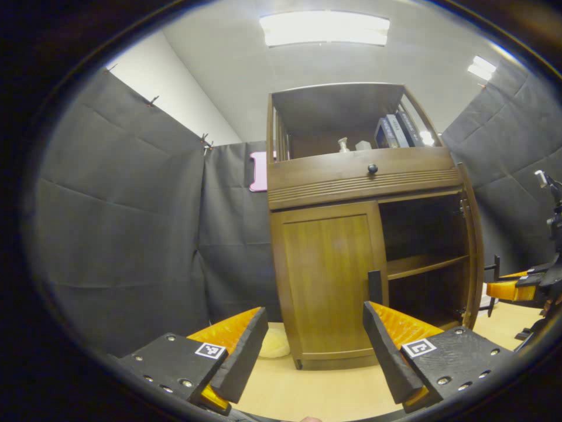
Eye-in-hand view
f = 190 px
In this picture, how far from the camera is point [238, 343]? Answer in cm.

8.4

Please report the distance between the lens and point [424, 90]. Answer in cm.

47.9

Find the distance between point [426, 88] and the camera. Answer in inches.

18.2

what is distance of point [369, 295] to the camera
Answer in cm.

35.6

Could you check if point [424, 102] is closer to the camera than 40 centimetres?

nope

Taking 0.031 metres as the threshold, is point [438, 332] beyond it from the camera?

yep

